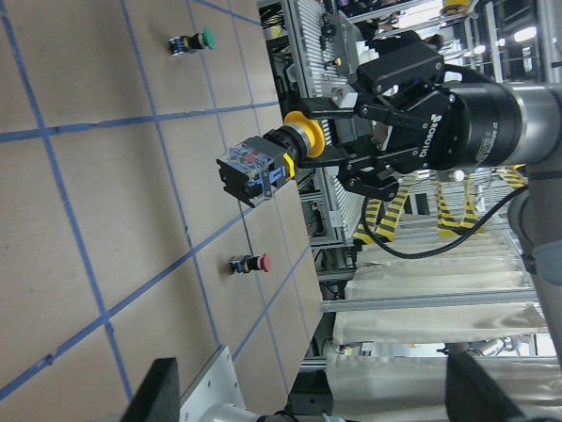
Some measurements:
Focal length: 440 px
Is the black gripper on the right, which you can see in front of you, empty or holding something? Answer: Holding something
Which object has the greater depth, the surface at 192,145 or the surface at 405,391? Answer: The surface at 405,391
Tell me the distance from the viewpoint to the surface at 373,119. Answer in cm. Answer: 35.7 cm
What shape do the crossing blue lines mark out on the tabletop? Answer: They mark out a grid of four-sided, box-like cells.
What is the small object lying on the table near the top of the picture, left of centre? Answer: It is a push-button switch with a green top.
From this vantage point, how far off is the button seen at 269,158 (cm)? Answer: 36.1 cm
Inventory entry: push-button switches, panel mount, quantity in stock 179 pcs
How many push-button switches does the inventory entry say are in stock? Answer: The entry lists 179 pcs in stock.
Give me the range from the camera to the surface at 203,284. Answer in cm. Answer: 79.8 cm
